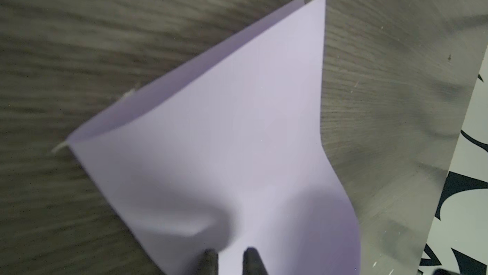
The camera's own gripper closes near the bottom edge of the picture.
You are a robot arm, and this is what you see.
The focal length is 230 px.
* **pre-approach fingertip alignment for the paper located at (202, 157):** left: 0.01 m, up: 0.04 m
